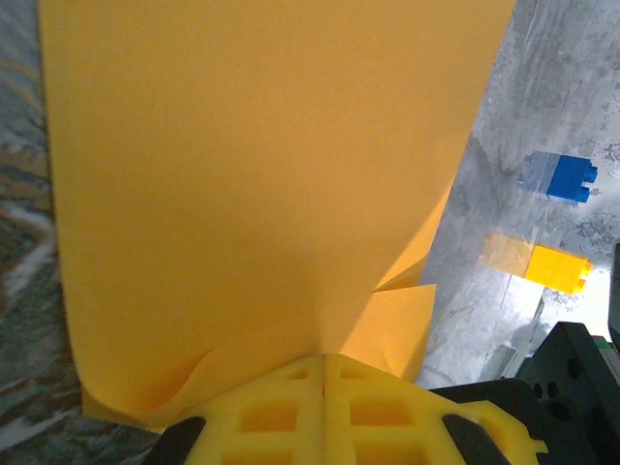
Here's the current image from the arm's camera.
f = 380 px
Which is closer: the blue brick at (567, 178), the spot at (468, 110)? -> It's the spot at (468, 110).
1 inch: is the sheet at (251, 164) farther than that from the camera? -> yes
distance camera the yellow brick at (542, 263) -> It's roughly 13 inches from the lens.
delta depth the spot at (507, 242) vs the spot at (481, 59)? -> Roughly 5 inches.
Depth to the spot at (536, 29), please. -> Its depth is about 6 inches.
